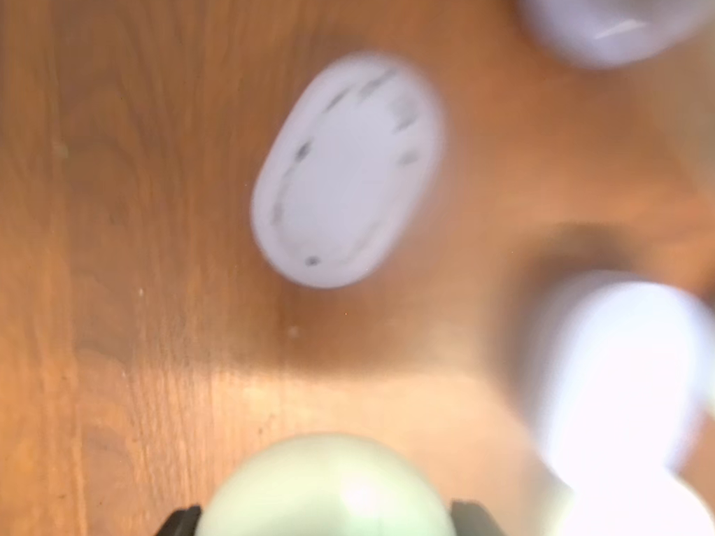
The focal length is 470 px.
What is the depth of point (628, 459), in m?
0.133
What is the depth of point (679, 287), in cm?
14.7
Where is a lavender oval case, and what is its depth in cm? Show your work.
Position in the image: (355, 156)
Edges: (279, 133), (416, 208)
Size in the image = √((416 − 279)² + (208 − 133)²) = 156 px
Actual size ≈ 3.8 cm
Depth = focal length × actual size ÷ size in the image = 470 × 3.8 ÷ 156 = 11.4 cm
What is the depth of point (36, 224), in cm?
14.5
